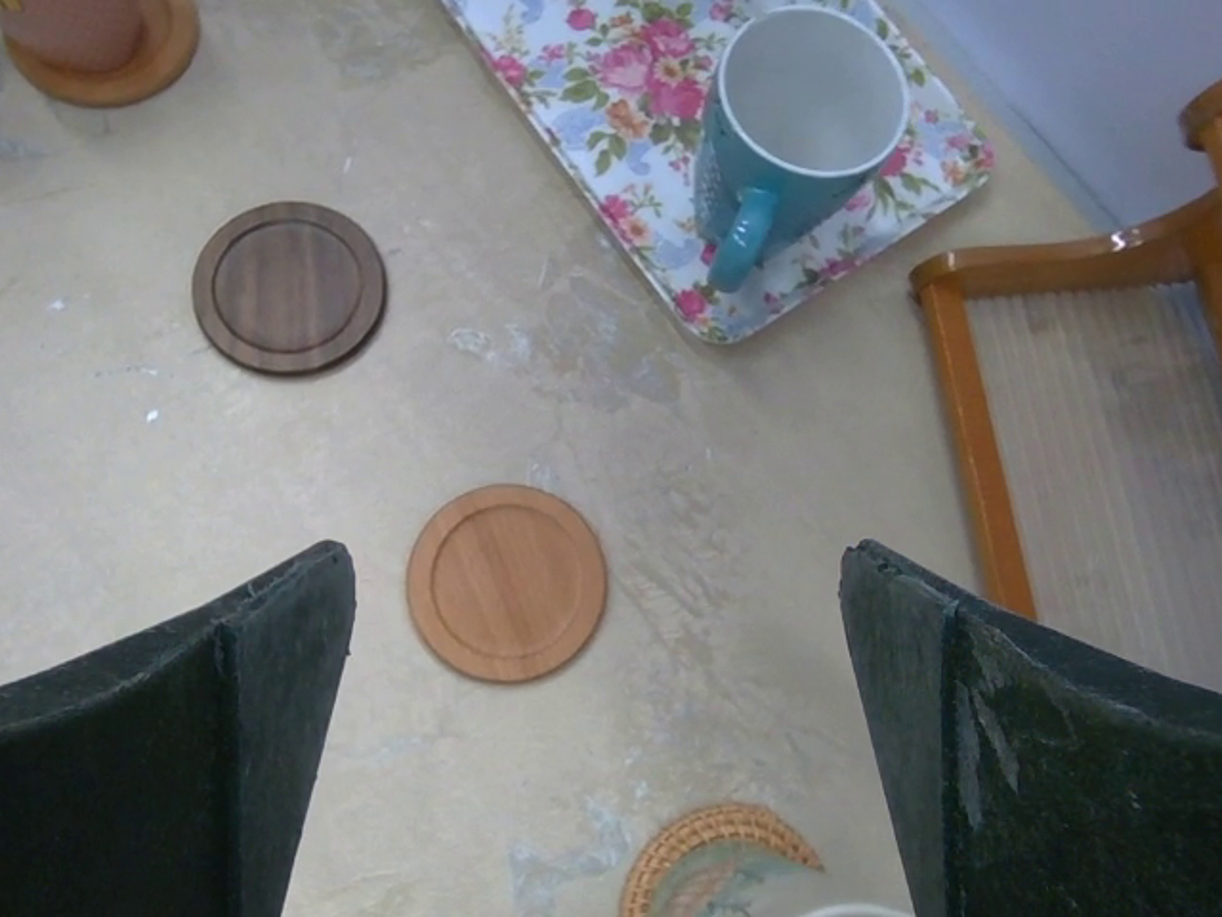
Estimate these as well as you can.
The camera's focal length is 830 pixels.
If this photo were printed on thin paper and viewed from the printed side, on which side would the light blue cup be: left or right?
right
For a narrow frame that holds only half the photo, left or right, which half should go in so the light blue cup is included?
right
